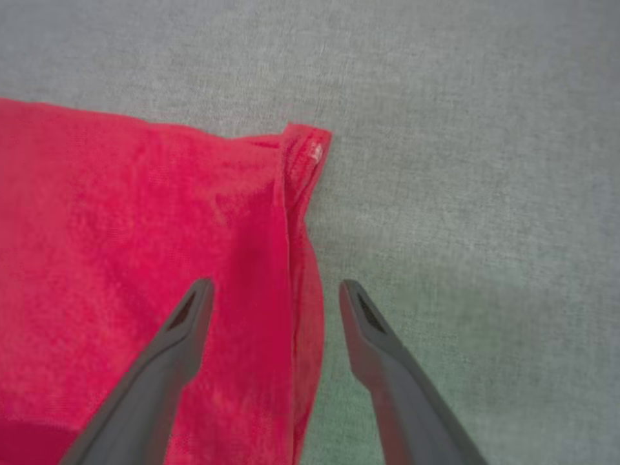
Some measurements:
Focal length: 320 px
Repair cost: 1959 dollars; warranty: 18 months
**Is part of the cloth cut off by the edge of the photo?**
Yes, it is.

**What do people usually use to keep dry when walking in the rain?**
An umbrella

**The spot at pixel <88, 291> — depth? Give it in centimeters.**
about 13.3 cm

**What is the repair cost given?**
1959 dollars

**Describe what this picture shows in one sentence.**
A folded red cloth lies on a plain grey-green surface, with two dark gripper fingers reaching in from the bottom edge.

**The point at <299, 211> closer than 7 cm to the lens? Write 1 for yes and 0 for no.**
0

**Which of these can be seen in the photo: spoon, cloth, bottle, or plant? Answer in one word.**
Cloth

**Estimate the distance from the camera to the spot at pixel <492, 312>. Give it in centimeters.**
about 14.3 cm

